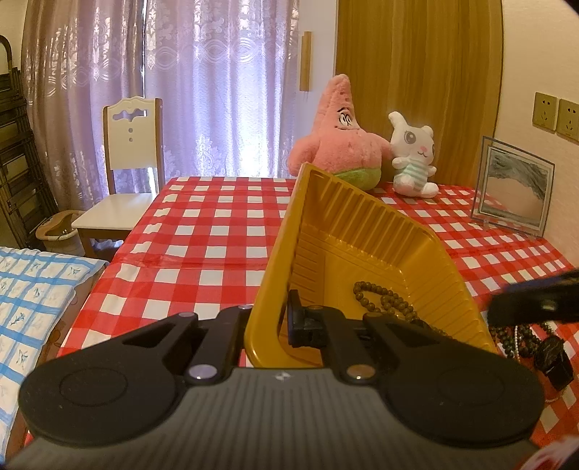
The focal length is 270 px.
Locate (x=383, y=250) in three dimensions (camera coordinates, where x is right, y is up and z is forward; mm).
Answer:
(132, -28, 339)

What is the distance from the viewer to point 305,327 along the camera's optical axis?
0.09 metres

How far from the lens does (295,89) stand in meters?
1.23

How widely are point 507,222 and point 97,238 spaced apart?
59.90 inches

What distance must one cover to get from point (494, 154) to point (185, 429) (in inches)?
24.08

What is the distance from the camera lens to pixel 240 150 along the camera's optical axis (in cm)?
140.2

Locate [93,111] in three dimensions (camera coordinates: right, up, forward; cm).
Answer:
(-109.5, 68.4, 116.7)

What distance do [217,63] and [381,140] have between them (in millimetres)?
1069

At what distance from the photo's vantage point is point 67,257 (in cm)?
70.8

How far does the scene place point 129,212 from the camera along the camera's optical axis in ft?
3.88

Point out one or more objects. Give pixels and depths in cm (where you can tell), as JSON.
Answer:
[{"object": "blue checked cloth", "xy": [32, 289]}, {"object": "chair", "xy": [131, 149], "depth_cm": 124.2}, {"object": "pink star plush", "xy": [340, 141], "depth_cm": 46.7}, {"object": "brown bead necklace", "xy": [383, 300]}, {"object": "white rabbit plush", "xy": [412, 155], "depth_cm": 51.0}, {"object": "pearl strand", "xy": [516, 339]}]

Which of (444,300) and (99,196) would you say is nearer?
(444,300)

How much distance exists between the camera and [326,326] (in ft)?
0.28

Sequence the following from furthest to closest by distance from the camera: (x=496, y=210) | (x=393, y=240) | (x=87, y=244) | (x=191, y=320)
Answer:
(x=87, y=244), (x=496, y=210), (x=393, y=240), (x=191, y=320)

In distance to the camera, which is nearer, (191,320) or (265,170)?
(191,320)

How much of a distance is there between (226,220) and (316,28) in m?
0.68

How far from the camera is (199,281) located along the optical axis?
0.30 meters

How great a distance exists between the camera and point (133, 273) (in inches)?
11.72
